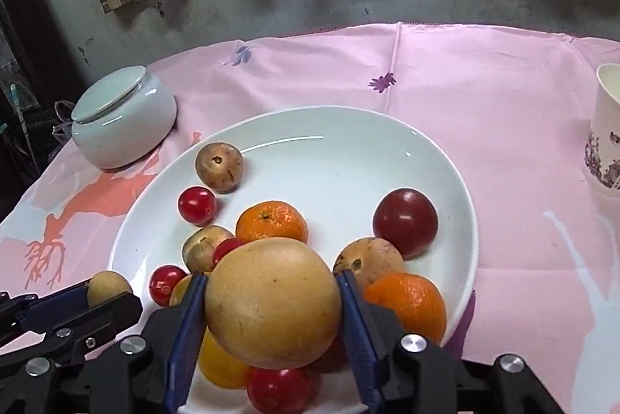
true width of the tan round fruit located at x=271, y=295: 1.7 inches
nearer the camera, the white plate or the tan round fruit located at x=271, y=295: the tan round fruit
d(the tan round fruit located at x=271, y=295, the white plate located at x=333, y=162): 7.5 inches
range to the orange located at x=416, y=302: 4.9 inches
